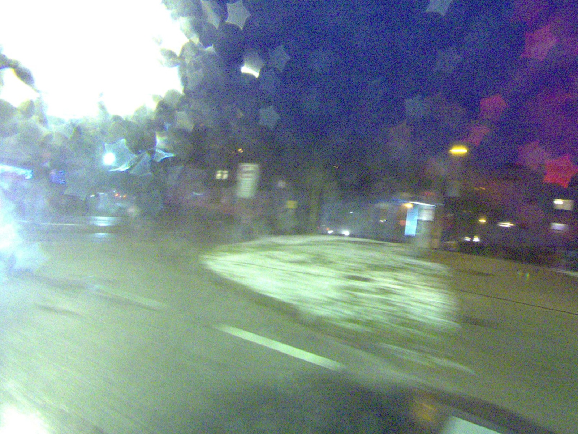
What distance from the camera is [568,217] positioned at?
40.4m

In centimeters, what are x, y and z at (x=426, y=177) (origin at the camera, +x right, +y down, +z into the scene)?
(2952, -815, 7581)

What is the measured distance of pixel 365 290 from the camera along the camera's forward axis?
26.0 ft

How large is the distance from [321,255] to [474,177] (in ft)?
101

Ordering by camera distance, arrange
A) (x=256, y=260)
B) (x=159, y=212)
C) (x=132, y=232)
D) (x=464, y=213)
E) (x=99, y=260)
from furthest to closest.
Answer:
(x=159, y=212) > (x=464, y=213) > (x=132, y=232) > (x=256, y=260) > (x=99, y=260)

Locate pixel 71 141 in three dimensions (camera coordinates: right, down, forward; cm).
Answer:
(-2417, -808, 4085)

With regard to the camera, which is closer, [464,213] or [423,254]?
[423,254]

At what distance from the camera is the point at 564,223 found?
40529mm

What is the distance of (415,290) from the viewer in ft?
27.7

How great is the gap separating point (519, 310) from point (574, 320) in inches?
37.6

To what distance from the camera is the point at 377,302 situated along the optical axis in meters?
7.00

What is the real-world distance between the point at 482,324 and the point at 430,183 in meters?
72.7

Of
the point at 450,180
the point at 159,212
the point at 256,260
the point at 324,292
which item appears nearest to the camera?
the point at 324,292

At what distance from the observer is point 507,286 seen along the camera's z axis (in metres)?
10.2

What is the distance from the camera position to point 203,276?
29.6 feet

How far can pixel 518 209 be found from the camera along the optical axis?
42672mm

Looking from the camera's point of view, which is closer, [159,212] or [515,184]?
[515,184]

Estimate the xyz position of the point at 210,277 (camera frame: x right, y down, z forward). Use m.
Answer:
(-1.94, 1.44, 8.82)

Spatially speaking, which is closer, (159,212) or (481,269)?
(481,269)

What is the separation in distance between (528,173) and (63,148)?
5431cm

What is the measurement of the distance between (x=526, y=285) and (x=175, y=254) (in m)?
12.2

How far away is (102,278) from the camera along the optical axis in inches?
310

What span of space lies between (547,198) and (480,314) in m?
44.1
